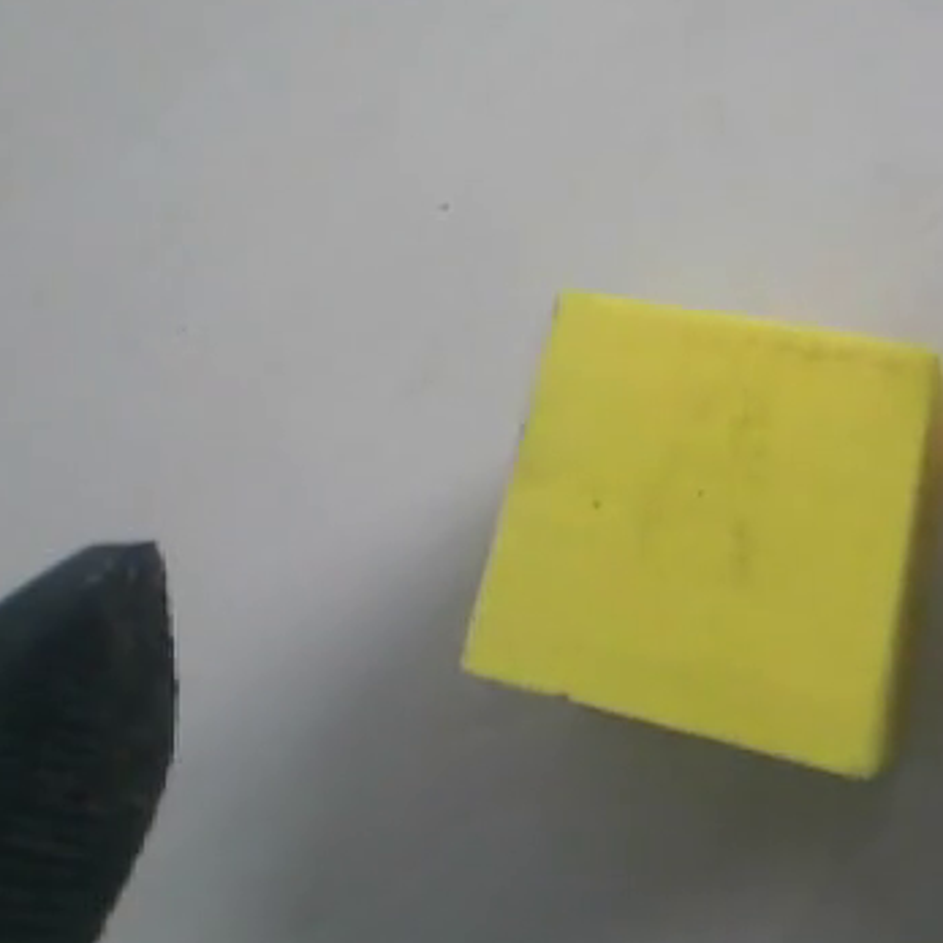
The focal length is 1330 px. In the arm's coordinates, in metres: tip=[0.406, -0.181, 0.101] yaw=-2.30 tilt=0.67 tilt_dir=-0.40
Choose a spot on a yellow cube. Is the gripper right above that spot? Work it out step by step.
Yellow cube: pixel (713, 542)
Going straight down, the gripper lands at: (766, 652)
Offset right in the image ≈ -0.008 m
Offset up in the image ≈ 0.015 m
Image right, in the arm's axes = (cos(yaw), sin(yaw)) = (cos(-2.30), sin(-2.30)) = (-0.666, -0.746)
Image up, in the arm's axes = (-sin(yaw), cos(yaw)) = (0.746, -0.666)
Move = offset right × image right + offset up × image up = -0.008 × (-0.666, -0.746) + 0.015 × (0.746, -0.666) = (0.017, -0.004) m
Target = tip + move = (0.406, -0.181) + (0.017, -0.004) = (0.423, -0.185) m
Distance to move = √(0.017² + (-0.004)²) = 0.017 m
Lined up (within 0.02 m)? 0.017 < 0.02, so yes
